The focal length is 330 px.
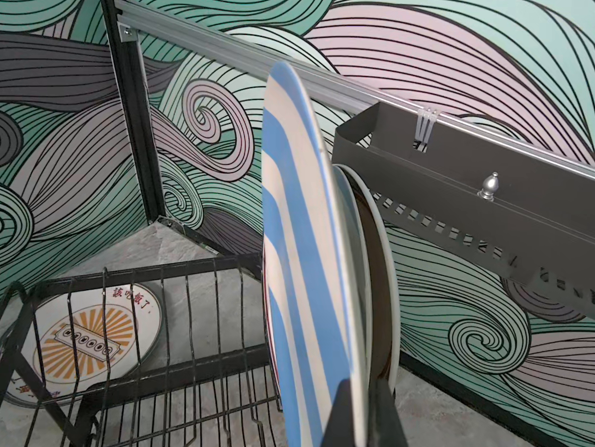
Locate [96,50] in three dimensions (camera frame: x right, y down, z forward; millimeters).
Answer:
(-327, -274, 626)

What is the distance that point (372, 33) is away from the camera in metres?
0.389

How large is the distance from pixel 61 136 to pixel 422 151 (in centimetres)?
60.2

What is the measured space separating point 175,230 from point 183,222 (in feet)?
0.101

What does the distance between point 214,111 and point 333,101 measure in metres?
0.273

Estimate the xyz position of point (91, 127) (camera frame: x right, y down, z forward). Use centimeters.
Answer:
(-35.7, -16.4, 67.5)

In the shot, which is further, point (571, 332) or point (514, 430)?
point (514, 430)

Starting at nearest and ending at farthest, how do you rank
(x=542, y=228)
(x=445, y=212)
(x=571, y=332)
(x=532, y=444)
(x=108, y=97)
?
1. (x=542, y=228)
2. (x=445, y=212)
3. (x=571, y=332)
4. (x=532, y=444)
5. (x=108, y=97)

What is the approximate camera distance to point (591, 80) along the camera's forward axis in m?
0.277

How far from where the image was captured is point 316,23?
16.76 inches

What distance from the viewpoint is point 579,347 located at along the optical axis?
0.408 meters

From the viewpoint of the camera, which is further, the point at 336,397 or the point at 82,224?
the point at 82,224

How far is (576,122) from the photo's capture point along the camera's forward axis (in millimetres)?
298

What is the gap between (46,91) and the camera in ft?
1.971

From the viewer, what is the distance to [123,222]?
80.9cm

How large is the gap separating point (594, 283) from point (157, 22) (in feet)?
2.106

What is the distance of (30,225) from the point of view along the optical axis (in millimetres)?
670

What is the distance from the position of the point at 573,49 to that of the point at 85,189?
0.794 metres

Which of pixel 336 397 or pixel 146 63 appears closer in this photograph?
pixel 336 397

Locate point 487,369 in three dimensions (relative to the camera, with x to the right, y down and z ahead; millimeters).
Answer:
(315, 226, 517)

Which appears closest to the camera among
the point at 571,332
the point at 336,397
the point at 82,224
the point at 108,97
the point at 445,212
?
the point at 336,397

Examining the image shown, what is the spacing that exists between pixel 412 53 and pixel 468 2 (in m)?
0.076

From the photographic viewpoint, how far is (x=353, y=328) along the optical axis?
8.1cm
